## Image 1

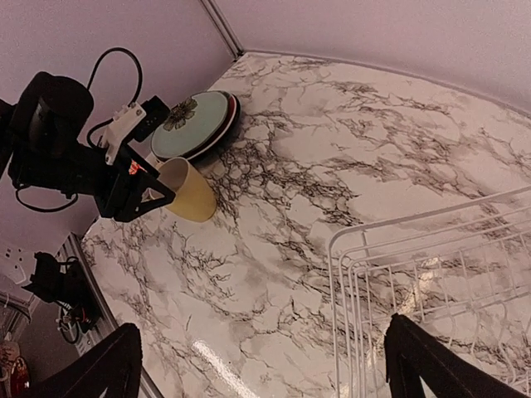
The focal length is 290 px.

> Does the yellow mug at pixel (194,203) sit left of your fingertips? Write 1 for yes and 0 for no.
1
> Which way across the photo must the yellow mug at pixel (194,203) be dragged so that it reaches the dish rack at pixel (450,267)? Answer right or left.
Right
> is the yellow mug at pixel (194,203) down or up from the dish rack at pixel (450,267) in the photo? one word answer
Up
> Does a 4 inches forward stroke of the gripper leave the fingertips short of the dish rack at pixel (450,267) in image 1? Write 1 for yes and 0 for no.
1
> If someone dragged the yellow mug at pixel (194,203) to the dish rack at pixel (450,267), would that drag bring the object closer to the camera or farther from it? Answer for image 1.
Closer
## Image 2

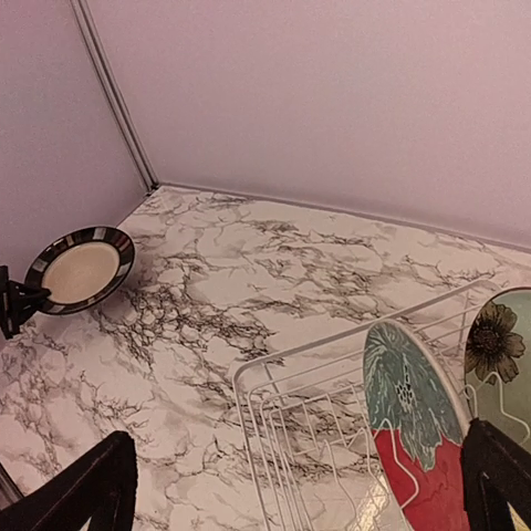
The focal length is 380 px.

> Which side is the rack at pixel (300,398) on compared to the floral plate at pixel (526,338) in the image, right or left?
Left
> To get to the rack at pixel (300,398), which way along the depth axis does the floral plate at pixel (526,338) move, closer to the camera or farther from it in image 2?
Farther
